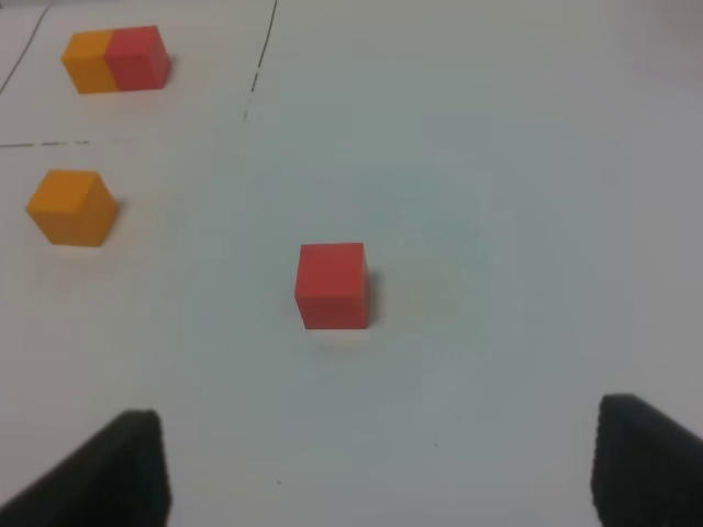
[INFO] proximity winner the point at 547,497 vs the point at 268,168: The point at 547,497
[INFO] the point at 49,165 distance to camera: 0.56 m
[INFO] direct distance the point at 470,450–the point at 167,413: 0.18 m
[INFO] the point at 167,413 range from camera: 0.40 m
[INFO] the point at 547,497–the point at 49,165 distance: 0.46 m
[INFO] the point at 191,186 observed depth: 0.52 m
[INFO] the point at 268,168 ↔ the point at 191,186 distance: 0.06 m
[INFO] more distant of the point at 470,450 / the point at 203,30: The point at 203,30
